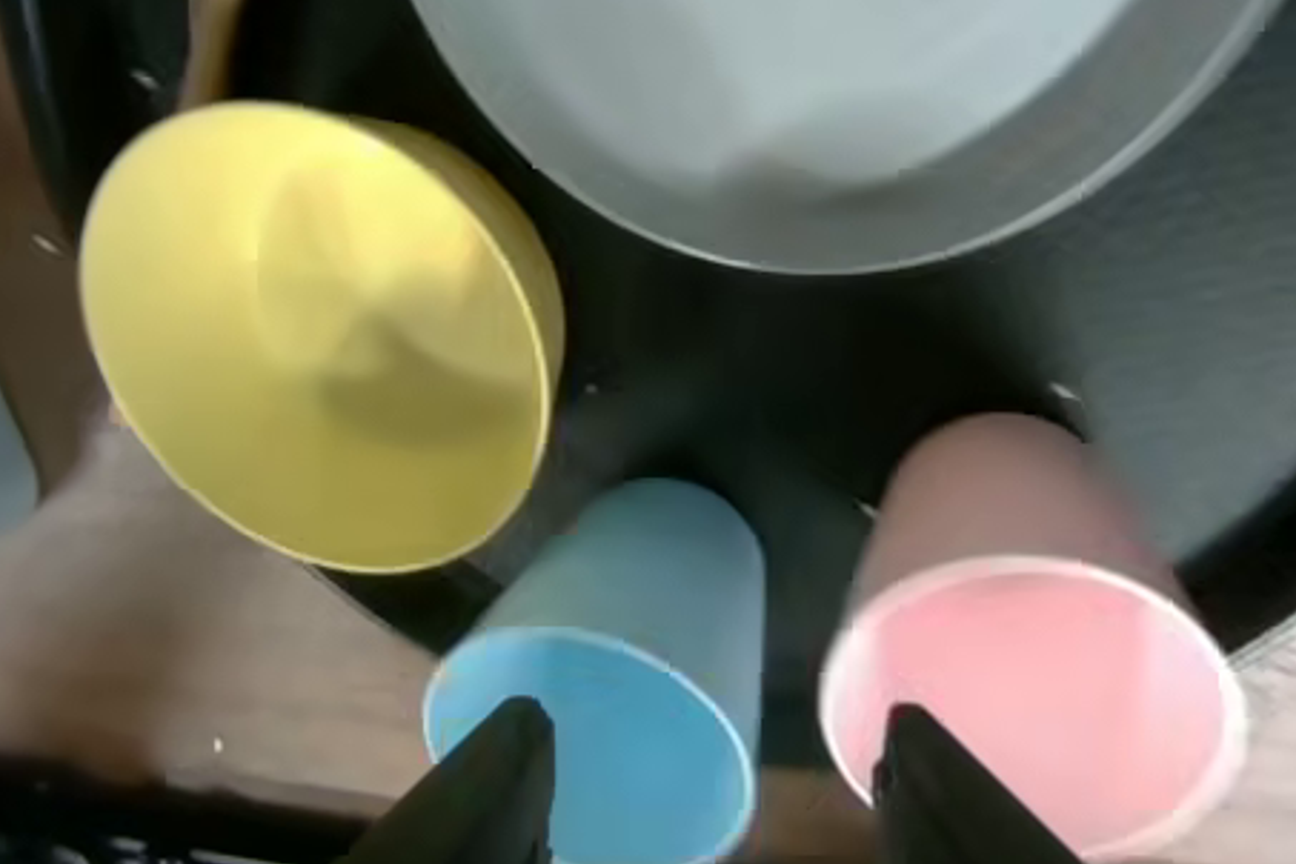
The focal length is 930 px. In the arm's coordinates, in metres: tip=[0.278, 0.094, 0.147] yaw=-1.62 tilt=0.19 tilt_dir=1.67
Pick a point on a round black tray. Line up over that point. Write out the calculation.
Round black tray: at (1283, 318)
Spot straight below the gripper: (829, 277)
Gap right in the image ≈ 0.105 m
Gap up in the image ≈ -0.002 m
Image right, in the arm's axes = (cos(yaw), sin(yaw)) = (cos(-1.62), sin(-1.62)) = (-0.049, -0.999)
Image up, in the arm's axes = (-sin(yaw), cos(yaw)) = (0.999, -0.049)
Move = gap right × image right + gap up × image up = 0.105 × (-0.049, -0.999) + (-0.002) × (0.999, -0.049) = (-0.007, -0.105) m
New position = tip + move = (0.278, 0.094) + (-0.007, -0.105) = (0.271, -0.011) m
Distance to move = √((-0.007)² + (-0.105)²) = 0.105 m
Lined up before moving (within 0.02 m)? 0.105 ≥ 0.02, so no
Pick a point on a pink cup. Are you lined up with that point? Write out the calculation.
Pink cup: at (1031, 542)
Spot straight below the gripper: (829, 277)
Gap right in the image ≈ 0.043 m
Gap up in the image ≈ -0.022 m
Image right, in the arm's axes = (cos(yaw), sin(yaw)) = (cos(-1.62), sin(-1.62)) = (-0.049, -0.999)
Image up, in the arm's axes = (-sin(yaw), cos(yaw)) = (0.999, -0.049)
Move = gap right × image right + gap up × image up = 0.043 × (-0.049, -0.999) + (-0.022) × (0.999, -0.049) = (-0.024, -0.042) m
New position = tip + move = (0.278, 0.094) + (-0.024, -0.042) = (0.254, 0.052) m
Distance to move = √((-0.024)² + (-0.042)²) = 0.048 m
Lined up (within 0.02 m)? 0.048 ≥ 0.02, so no
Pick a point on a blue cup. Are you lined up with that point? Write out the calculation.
Blue cup: at (622, 636)
Spot straight below the gripper: (829, 277)
Gap right in the image ≈ -0.033 m
Gap up in the image ≈ -0.055 m
Image right, in the arm's axes = (cos(yaw), sin(yaw)) = (cos(-1.62), sin(-1.62)) = (-0.049, -0.999)
Image up, in the arm's axes = (-sin(yaw), cos(yaw)) = (0.999, -0.049)
Move = gap right × image right + gap up × image up = -0.033 × (-0.049, -0.999) + (-0.055) × (0.999, -0.049) = (-0.053, 0.036) m
New position = tip + move = (0.278, 0.094) + (-0.053, 0.036) = (0.225, 0.130) m
Distance to move = √((-0.053)² + 0.036²) = 0.064 m
Lined up (within 0.02 m)? 0.064 ≥ 0.02, so no
